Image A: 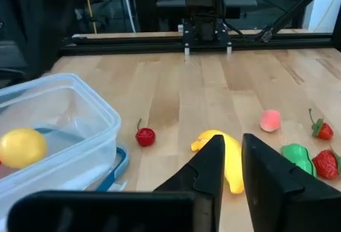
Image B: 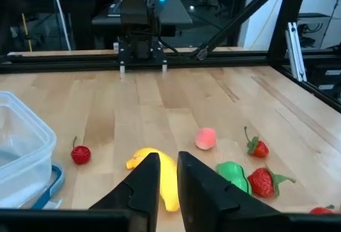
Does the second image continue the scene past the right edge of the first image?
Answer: yes
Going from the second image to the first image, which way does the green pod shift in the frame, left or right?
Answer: right
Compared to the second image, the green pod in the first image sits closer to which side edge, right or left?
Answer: right
